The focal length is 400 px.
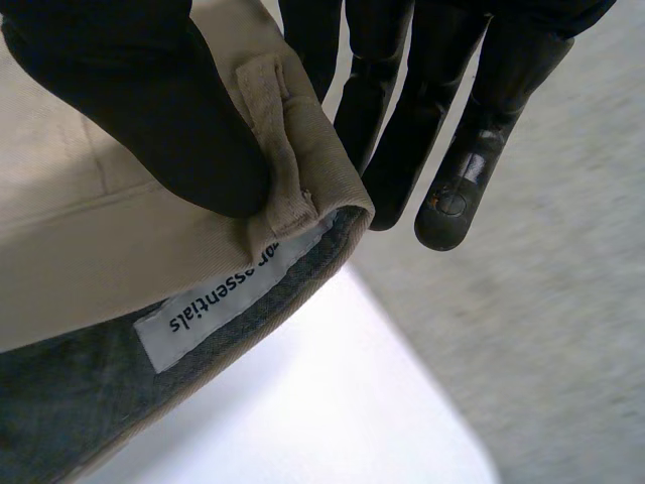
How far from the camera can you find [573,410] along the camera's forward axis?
56.8 cm

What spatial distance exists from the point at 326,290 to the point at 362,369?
120 mm

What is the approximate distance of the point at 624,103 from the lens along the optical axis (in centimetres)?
49.0

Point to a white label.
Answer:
(238, 292)

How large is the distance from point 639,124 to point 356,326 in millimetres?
444

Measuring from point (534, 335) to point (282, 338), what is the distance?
15.01 inches

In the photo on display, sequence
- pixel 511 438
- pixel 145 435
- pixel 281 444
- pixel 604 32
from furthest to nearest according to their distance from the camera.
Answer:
pixel 511 438 → pixel 604 32 → pixel 281 444 → pixel 145 435

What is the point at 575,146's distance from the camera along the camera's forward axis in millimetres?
519

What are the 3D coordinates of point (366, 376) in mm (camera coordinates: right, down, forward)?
(61, 179, 515)

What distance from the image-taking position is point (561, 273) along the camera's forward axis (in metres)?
0.55

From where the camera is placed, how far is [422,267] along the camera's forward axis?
0.63 metres

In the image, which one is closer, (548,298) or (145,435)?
(145,435)

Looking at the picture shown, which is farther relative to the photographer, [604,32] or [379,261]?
[379,261]

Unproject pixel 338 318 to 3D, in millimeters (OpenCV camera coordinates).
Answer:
(27, 110, 553)

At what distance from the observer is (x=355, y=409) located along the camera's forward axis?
0.46 metres

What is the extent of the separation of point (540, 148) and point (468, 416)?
0.42 metres

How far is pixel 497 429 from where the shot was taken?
618mm

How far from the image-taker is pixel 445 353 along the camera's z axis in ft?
2.08
